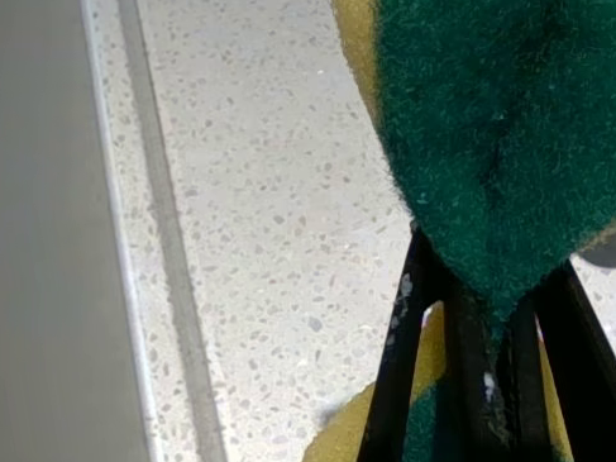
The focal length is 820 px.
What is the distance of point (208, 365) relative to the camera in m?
0.322

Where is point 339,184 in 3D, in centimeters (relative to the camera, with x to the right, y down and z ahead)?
(1.5, -2.0, 35.8)

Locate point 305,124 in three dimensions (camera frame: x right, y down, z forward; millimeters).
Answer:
(0, -48, 378)

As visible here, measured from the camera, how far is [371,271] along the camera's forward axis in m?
0.334

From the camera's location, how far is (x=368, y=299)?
327mm

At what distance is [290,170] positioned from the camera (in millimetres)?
365

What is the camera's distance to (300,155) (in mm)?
369

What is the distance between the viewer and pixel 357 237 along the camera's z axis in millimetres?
343

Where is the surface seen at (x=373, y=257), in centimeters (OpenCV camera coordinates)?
(2.8, 1.1, 33.7)

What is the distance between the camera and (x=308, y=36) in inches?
15.97

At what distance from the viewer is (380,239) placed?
341 millimetres

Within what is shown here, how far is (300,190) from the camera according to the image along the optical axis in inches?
14.15
